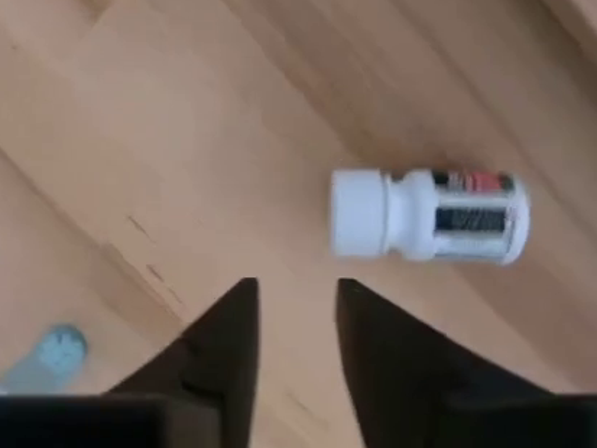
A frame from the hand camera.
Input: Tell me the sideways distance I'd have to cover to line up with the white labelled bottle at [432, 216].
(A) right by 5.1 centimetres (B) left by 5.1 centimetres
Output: A
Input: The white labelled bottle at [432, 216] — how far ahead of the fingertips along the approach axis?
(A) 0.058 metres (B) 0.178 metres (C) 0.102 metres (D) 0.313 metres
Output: A
